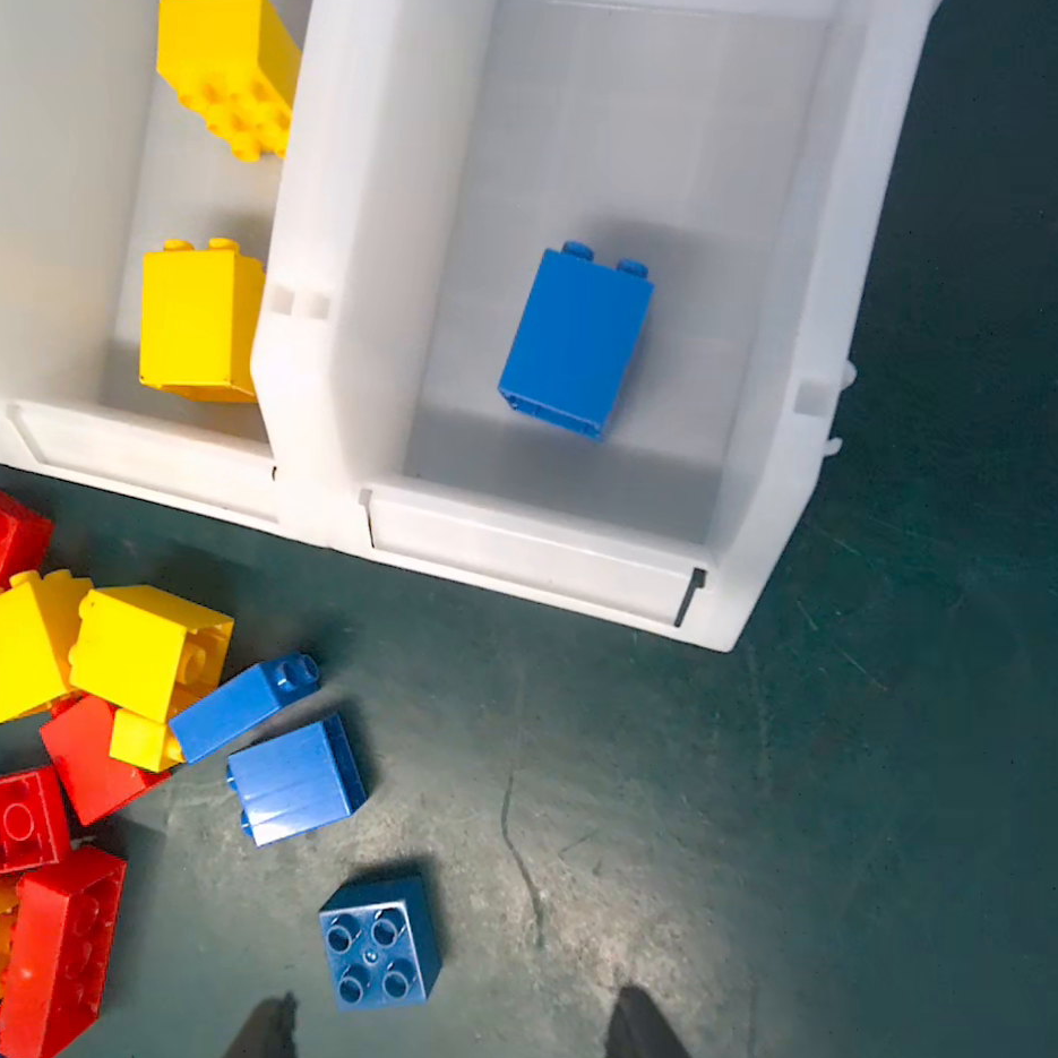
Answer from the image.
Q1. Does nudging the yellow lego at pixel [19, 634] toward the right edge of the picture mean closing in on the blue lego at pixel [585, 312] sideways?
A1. yes

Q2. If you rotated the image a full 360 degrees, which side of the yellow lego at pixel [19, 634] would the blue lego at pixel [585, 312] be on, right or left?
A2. right

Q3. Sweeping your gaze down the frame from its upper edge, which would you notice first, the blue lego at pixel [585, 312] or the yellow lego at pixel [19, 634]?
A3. the blue lego

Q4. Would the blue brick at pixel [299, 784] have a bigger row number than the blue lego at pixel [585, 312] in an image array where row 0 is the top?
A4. yes

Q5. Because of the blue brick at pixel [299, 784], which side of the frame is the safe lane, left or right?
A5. right

